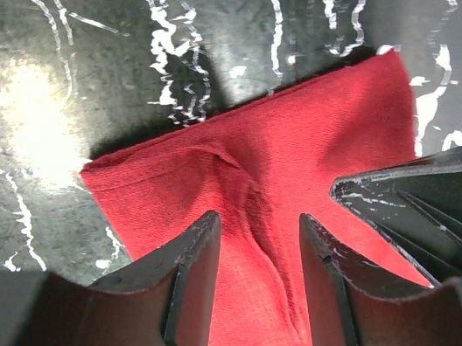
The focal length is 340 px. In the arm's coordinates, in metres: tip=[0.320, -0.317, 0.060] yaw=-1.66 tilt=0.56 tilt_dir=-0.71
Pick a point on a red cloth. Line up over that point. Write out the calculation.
Red cloth: at (262, 164)
Going straight down, the gripper lands at: (240, 189)
Error right in the image ≈ 0.013 m
Error up in the image ≈ 0.012 m
Image right, in the arm's axes = (cos(yaw), sin(yaw)) = (cos(-1.66), sin(-1.66)) = (-0.089, -0.996)
Image up, in the arm's axes = (-sin(yaw), cos(yaw)) = (0.996, -0.089)
Move = error right × image right + error up × image up = 0.013 × (-0.089, -0.996) + 0.012 × (0.996, -0.089) = (0.011, -0.014) m
New position = tip + move = (0.320, -0.317) + (0.011, -0.014) = (0.331, -0.331) m
Length of the move = √(0.011² + (-0.014)²) = 0.018 m
Lined up to begin with (within 0.02 m)? 0.018 < 0.02, so yes
